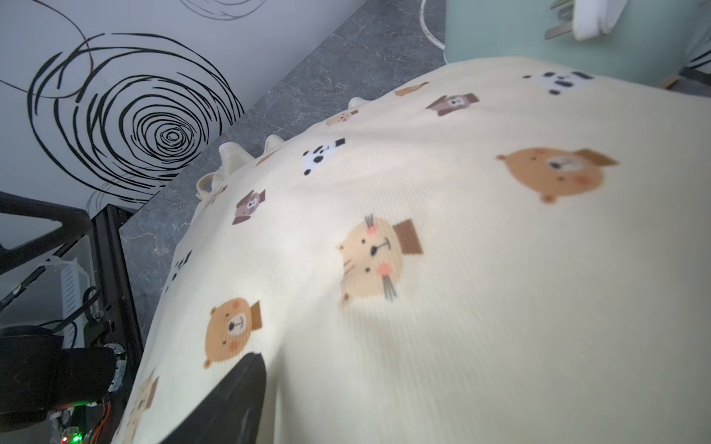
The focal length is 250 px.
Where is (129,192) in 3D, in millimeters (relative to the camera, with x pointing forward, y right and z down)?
(514, -454, -56)

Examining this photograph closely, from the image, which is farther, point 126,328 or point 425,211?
point 126,328

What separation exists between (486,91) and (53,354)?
0.50 m

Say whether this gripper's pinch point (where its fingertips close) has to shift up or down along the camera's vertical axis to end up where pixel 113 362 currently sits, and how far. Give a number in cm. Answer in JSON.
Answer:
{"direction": "down", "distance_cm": 12.7}

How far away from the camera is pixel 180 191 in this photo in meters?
0.46

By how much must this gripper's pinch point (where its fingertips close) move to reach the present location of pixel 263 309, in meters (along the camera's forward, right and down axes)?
(0.039, -0.046, -0.006)

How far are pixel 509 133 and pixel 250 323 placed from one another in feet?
0.53

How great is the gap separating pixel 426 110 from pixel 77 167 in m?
0.60

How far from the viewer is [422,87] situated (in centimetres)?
19.6

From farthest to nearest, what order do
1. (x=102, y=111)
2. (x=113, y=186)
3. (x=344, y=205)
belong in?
(x=113, y=186)
(x=102, y=111)
(x=344, y=205)

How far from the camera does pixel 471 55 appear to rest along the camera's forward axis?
0.965 ft

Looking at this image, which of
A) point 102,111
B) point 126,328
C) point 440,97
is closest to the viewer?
point 440,97

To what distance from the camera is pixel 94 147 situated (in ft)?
1.43

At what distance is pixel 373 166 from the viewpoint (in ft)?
0.45

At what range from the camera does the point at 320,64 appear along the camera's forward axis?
46.2cm

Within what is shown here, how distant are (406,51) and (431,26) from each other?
0.06 meters

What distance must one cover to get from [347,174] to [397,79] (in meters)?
0.32

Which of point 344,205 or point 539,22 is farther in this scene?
point 539,22

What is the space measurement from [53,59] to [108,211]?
25.5cm

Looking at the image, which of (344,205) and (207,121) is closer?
(344,205)

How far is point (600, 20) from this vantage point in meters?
0.15

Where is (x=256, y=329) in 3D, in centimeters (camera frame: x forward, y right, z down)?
(13.3, -4.9, 5.4)

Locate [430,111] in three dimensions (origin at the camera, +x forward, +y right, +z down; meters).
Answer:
(0.161, 0.052, -0.066)

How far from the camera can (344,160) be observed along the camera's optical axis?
6.11 inches

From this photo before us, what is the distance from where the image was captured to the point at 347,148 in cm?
16.4

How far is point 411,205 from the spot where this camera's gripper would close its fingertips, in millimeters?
65

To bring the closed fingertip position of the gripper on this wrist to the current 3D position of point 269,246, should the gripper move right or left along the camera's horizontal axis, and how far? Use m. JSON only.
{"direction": "left", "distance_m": 0.048}
